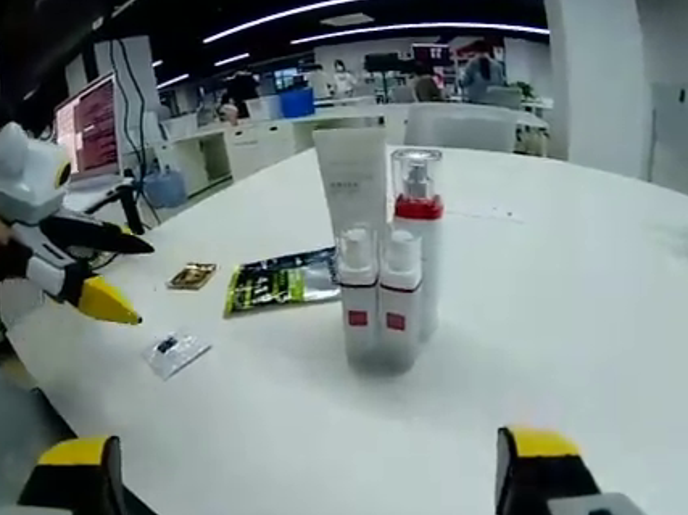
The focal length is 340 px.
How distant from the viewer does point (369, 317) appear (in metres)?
0.257

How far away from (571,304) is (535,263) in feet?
0.313

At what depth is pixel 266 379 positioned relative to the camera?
27.7 centimetres

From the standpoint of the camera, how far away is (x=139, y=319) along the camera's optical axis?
211 millimetres

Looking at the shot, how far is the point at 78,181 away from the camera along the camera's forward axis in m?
0.620

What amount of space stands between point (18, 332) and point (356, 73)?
596.6cm

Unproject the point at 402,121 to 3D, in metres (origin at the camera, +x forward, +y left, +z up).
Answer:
(2.346, -0.443, 1.008)

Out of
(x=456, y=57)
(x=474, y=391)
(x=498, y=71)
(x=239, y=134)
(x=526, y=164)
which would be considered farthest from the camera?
(x=456, y=57)

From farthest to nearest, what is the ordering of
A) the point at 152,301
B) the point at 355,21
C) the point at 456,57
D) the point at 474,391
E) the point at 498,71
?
the point at 355,21
the point at 456,57
the point at 498,71
the point at 152,301
the point at 474,391

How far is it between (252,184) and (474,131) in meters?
0.812

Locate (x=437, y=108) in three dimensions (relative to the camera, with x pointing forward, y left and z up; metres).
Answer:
(1.196, -0.372, 0.581)

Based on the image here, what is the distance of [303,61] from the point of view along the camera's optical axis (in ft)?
17.137

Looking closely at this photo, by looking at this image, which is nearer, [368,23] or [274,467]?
[274,467]

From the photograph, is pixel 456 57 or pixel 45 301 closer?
pixel 45 301

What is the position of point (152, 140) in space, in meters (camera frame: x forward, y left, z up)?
(3.374, 2.210, 1.438)

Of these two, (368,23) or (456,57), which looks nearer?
(456,57)

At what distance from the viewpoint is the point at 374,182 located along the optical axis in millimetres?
261

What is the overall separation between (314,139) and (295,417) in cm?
22.1

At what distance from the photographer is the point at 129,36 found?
11.452ft

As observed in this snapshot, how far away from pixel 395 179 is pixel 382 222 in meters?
0.038

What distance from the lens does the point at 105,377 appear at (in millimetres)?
280

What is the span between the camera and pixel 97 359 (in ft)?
0.999

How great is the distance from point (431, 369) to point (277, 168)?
891mm
